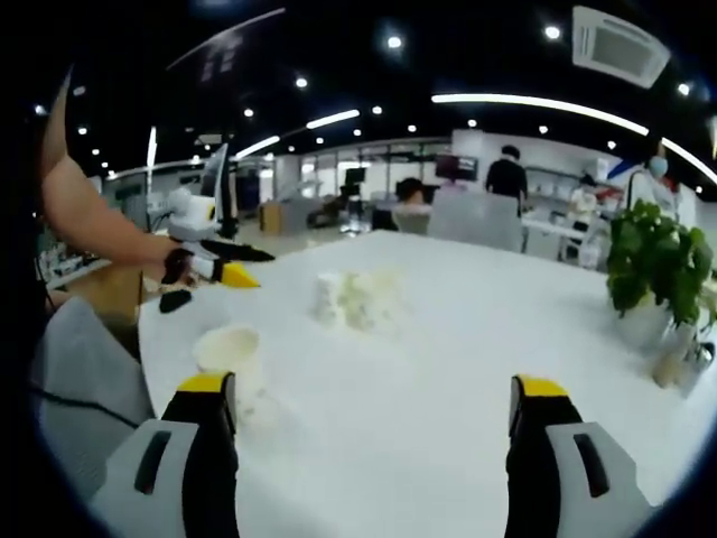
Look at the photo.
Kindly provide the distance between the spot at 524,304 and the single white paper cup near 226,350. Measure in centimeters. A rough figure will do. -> 58
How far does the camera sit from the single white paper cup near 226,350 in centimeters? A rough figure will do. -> 19
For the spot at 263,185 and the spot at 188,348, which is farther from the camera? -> spot at 263,185
